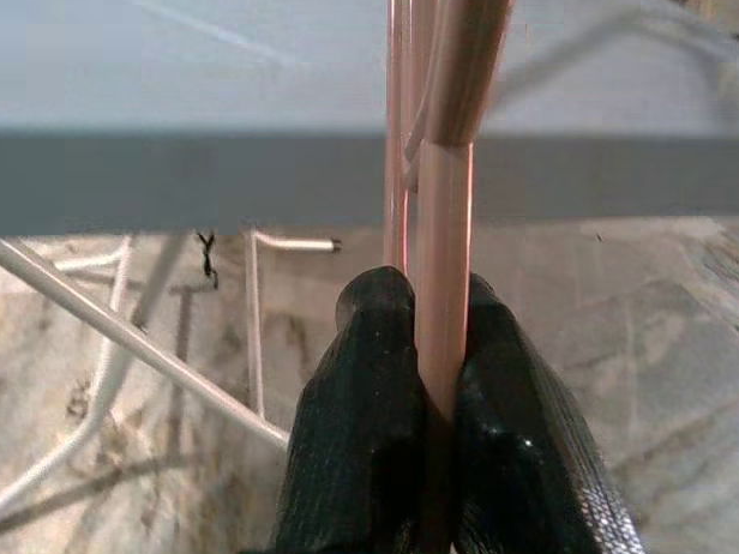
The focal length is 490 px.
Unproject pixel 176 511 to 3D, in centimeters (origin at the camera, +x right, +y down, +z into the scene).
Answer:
(-28.8, 35.0, 73.1)

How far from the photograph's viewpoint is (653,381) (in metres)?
0.991

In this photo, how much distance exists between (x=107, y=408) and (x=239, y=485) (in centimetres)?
25.5

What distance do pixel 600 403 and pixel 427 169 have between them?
1.011 m

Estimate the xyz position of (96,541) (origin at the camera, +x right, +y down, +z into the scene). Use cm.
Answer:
(-38.6, 37.4, 69.4)

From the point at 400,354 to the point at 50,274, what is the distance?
0.445 metres

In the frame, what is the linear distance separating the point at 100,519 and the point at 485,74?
0.856 metres

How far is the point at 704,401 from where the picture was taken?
0.978 meters

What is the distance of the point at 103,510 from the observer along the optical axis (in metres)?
0.719

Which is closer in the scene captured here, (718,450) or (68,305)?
(68,305)

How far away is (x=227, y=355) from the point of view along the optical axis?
89.3 centimetres

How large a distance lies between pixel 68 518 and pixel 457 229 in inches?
33.72

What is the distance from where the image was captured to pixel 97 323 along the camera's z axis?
0.445 m

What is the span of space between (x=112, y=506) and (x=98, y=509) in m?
0.017

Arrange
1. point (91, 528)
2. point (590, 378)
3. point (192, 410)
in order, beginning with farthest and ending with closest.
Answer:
point (590, 378), point (192, 410), point (91, 528)

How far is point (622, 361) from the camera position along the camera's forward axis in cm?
101.4

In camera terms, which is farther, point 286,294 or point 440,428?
point 286,294

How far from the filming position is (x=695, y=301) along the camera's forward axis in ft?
3.855

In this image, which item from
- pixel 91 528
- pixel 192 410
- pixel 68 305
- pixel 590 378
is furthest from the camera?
pixel 590 378

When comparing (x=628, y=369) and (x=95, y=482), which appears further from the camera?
(x=628, y=369)

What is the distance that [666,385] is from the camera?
989mm

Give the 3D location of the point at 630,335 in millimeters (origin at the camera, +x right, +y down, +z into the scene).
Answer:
(575, 128, 1066)

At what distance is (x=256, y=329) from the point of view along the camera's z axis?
3.047 feet
